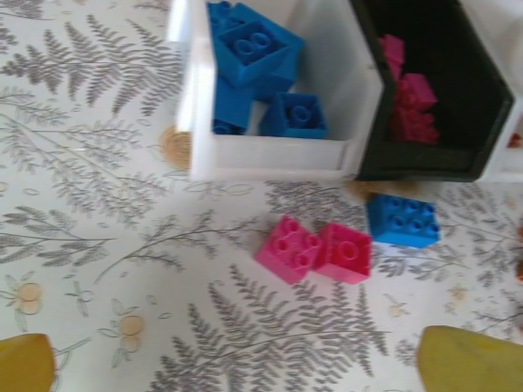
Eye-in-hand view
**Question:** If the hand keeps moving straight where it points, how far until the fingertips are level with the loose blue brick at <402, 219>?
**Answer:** Approximately 168 millimetres.

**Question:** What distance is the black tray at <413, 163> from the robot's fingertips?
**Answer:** Approximately 238 millimetres.

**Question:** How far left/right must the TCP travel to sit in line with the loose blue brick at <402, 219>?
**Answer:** 124 millimetres to the right.

